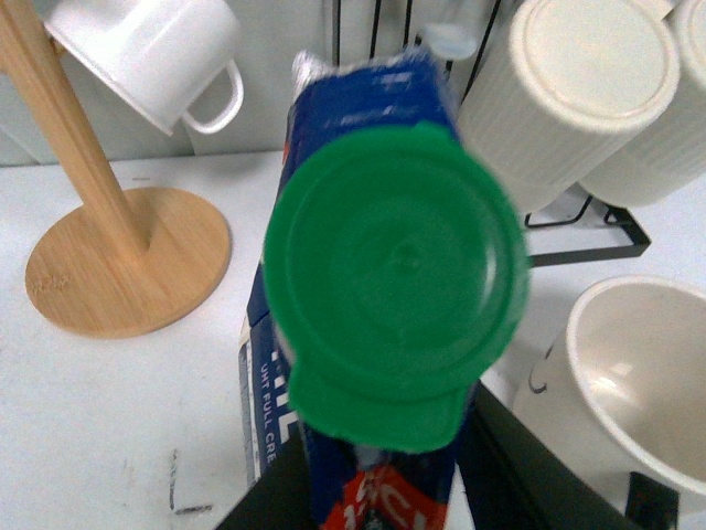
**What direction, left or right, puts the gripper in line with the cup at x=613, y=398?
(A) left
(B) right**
(B)

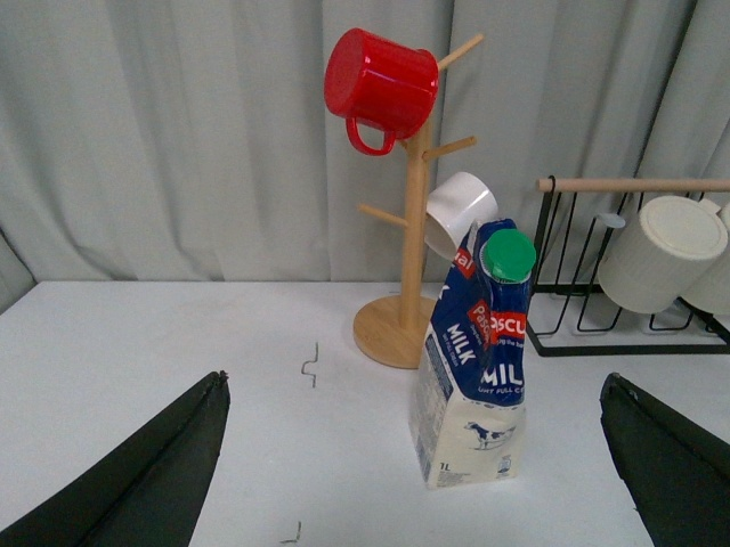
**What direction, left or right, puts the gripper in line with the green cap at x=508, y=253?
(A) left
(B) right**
(B)

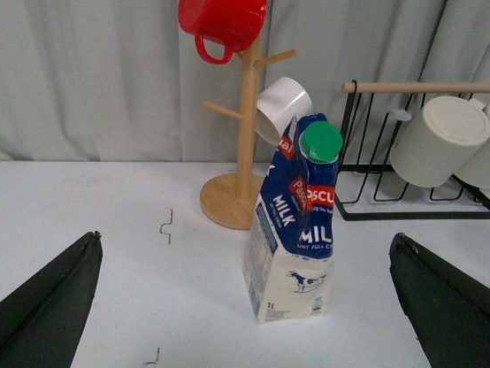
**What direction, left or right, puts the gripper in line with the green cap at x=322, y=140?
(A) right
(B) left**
(A)

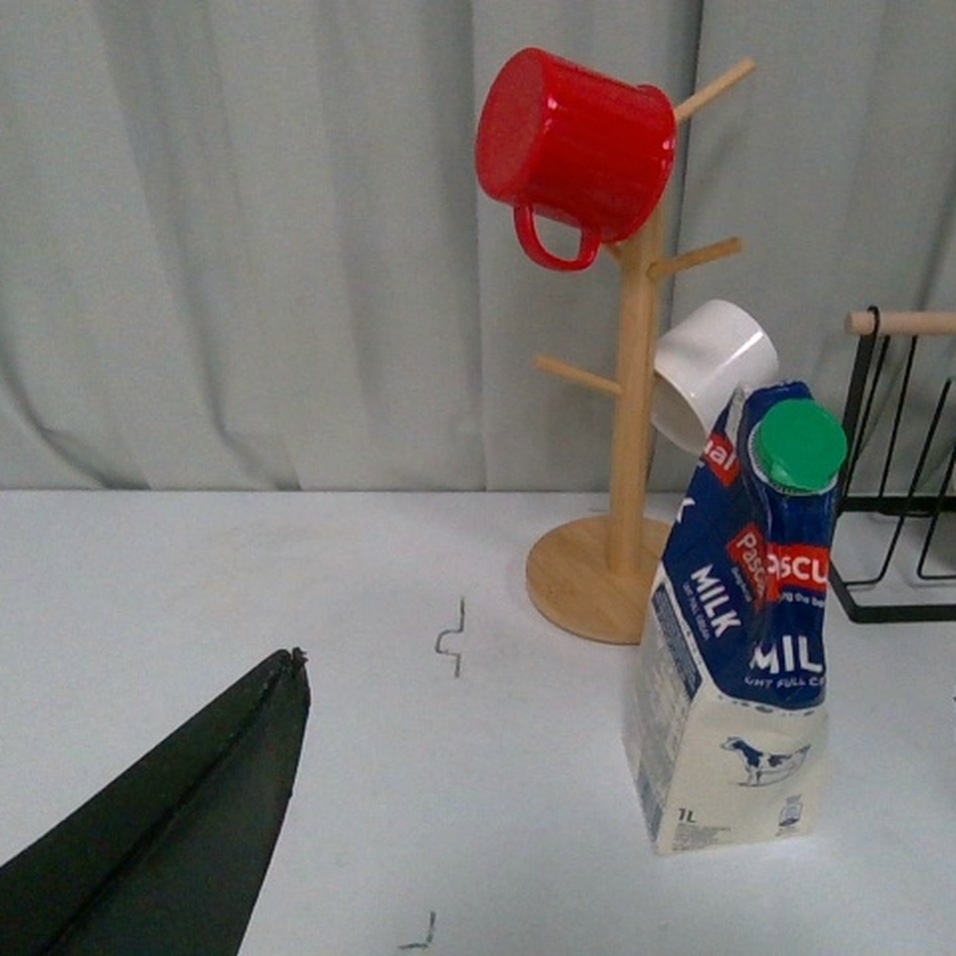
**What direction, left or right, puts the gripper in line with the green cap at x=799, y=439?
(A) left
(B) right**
(B)

